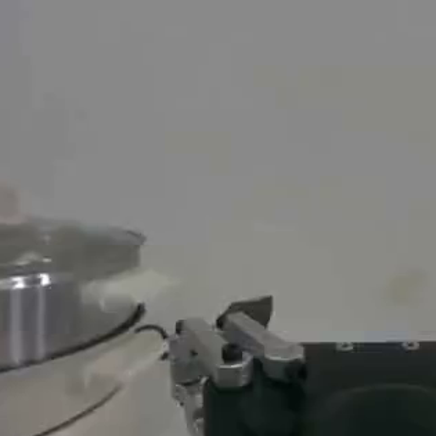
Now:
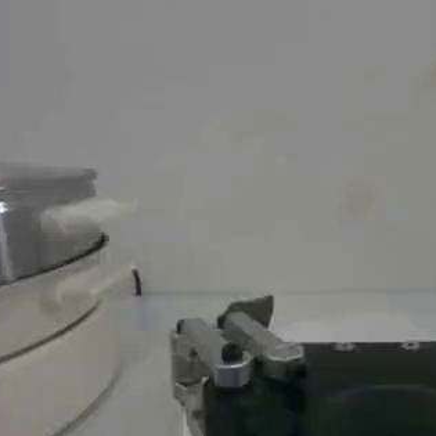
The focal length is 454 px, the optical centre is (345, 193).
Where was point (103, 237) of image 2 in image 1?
[139, 310]
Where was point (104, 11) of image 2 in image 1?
[177, 72]
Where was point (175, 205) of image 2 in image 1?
[215, 269]
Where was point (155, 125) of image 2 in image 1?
[208, 186]
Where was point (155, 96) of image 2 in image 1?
[213, 158]
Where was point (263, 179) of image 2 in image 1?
[309, 254]
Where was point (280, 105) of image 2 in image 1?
[336, 182]
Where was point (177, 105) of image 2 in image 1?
[233, 170]
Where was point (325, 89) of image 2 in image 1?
[384, 170]
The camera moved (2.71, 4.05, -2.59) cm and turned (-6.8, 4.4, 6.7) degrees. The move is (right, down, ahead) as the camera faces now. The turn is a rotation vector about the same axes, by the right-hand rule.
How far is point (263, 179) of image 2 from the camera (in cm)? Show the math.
Same point in image 1: (309, 254)
Lens distortion: small
With the camera's turn undone = (309, 254) rotated by (6.8, -4.4, -6.7) degrees = (278, 206)
Disparity in y = 206 - 179 = 27 px
Pixels from centre = 206 - 193 = 13 px
Depth = (focal length * move down - pixels from centre * move ahead) / disparity = (454 * 4.05 - 13 * (-2.59)) / 27 = (1838.7 - (-33.67)) / 27 = 1872.37 / 27 = 69.3 cm
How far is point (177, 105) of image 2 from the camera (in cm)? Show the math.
Same point in image 1: (233, 170)
Lens distortion: small
With the camera's turn undone = (233, 170) rotated by (6.8, -4.4, -6.7) degrees = (189, 130)
Disparity in y = 130 - 105 = 25 px
Pixels from centre = 130 - 193 = -63 px
Depth = (focal length * move down - pixels from centre * move ahead) / disparity = (454 * 4.05 - (-63) * (-2.59)) / 25 = (1838.7 - 163.17) / 25 = 1675.53 / 25 = 67.0 cm
